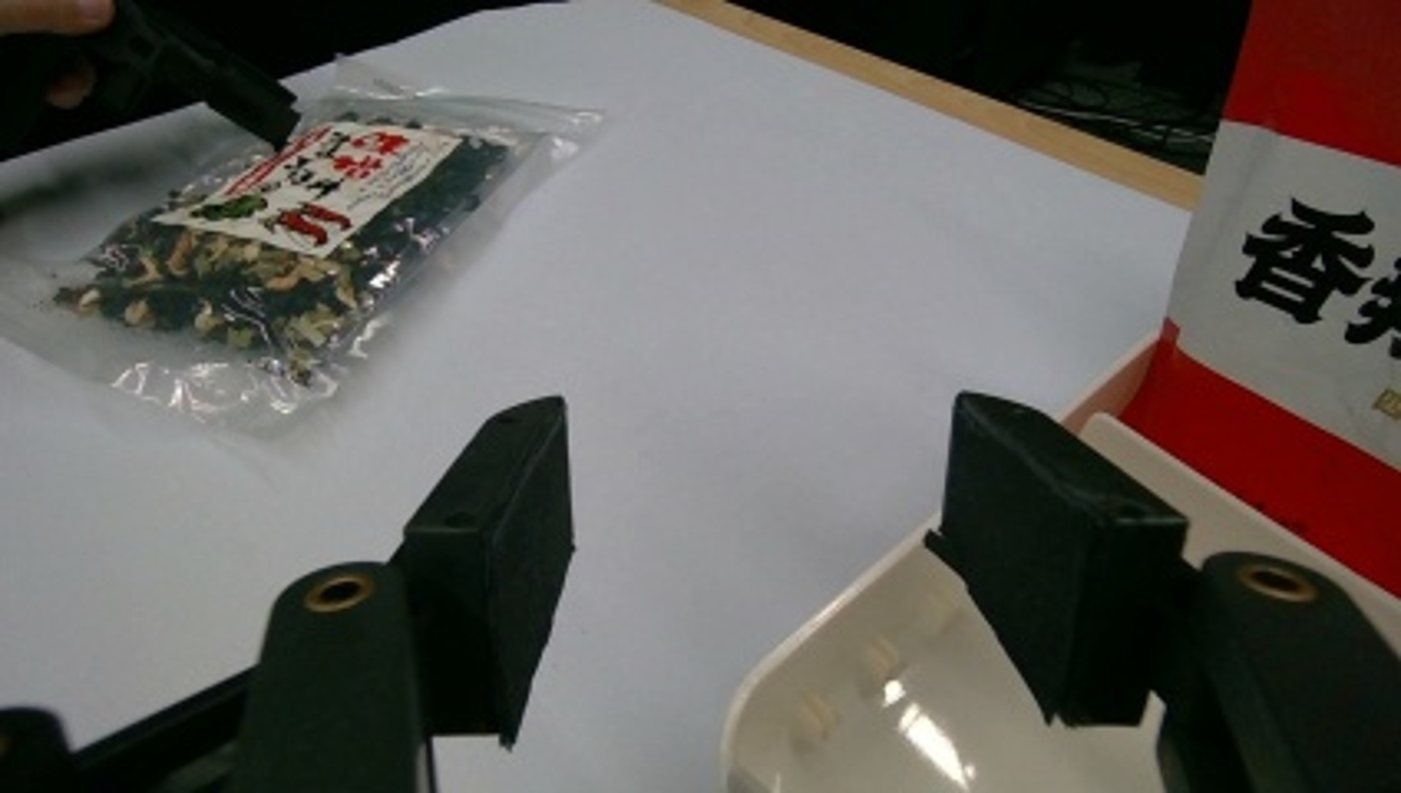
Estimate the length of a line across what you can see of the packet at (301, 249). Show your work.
Physical span ≈ 26.6 cm
Edges: (105, 381), (523, 102)
Apparent span = √((523 − 105)² + (381 − 102)²) = 503 px
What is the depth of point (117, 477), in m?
0.268
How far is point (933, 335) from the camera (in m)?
0.304
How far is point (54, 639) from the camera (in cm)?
22.6
